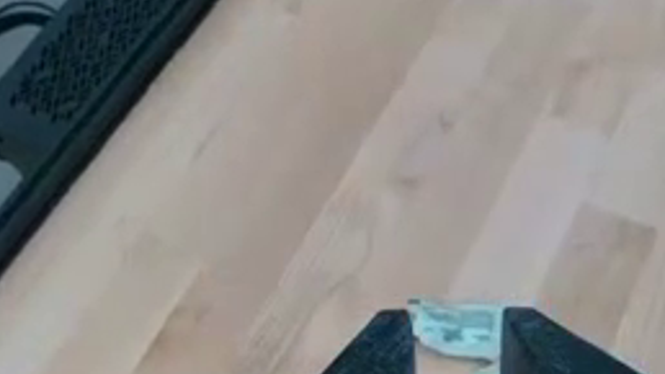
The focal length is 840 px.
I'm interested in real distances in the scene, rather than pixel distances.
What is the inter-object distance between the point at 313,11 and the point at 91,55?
0.46 m

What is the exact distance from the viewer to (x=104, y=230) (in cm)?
53.6

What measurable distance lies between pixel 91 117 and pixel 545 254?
1.007 ft

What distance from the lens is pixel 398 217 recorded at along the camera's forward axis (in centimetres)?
51.1

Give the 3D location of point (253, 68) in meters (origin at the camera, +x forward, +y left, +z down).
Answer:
(0.586, 0.054, -0.083)

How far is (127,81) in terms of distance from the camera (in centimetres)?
57.5

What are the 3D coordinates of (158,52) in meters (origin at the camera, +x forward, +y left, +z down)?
(0.590, 0.121, -0.094)

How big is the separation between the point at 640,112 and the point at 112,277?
34.7 centimetres

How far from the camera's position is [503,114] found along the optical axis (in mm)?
538

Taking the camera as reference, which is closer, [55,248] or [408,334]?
[408,334]

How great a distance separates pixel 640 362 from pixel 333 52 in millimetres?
287

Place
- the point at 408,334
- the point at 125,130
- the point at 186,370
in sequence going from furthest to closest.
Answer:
the point at 125,130 → the point at 186,370 → the point at 408,334

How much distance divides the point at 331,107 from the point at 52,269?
0.673ft

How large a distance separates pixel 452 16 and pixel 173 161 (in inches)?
8.54

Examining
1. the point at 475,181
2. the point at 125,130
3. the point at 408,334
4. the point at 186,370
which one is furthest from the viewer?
the point at 125,130

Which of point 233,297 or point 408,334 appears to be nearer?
point 408,334

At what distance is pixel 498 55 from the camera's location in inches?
22.15

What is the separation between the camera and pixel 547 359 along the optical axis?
88 millimetres

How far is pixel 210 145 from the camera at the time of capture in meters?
0.56

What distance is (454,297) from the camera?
1.569 feet

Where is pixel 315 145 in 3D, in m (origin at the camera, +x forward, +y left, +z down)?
(0.546, 0.010, -0.027)

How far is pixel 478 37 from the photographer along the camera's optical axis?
573mm

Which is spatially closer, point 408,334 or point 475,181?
point 408,334
